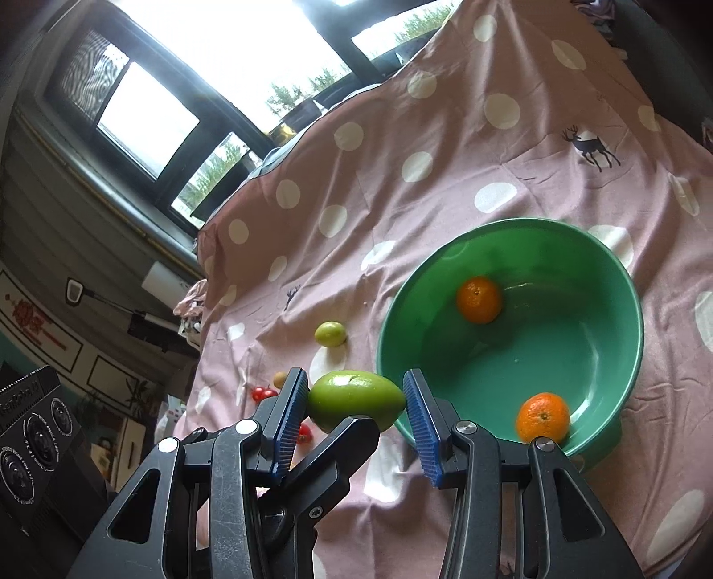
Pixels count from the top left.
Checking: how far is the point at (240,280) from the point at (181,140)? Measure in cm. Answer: 95.8
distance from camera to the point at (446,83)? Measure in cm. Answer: 37.9
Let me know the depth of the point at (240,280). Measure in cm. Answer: 71.9
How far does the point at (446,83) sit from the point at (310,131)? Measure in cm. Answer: 32.1
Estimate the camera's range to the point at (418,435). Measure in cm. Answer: 8.9
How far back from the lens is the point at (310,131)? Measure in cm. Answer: 53.6
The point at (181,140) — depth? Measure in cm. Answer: 97.7
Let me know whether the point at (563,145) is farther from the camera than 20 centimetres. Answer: Yes
